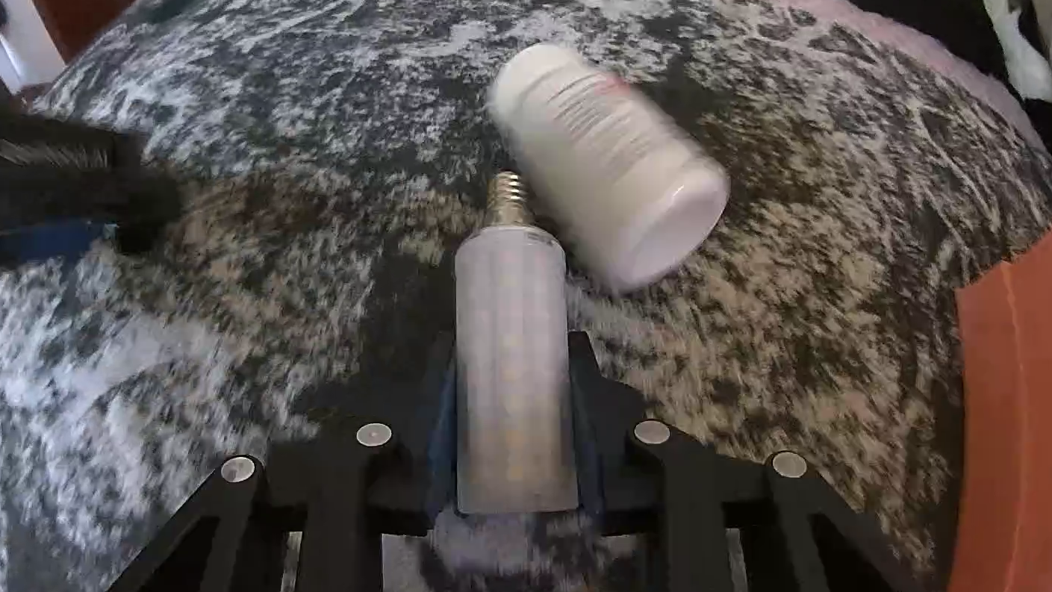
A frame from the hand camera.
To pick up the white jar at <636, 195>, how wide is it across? Roughly 4.2 centimetres.
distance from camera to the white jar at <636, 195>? About 10.8 centimetres from the camera.
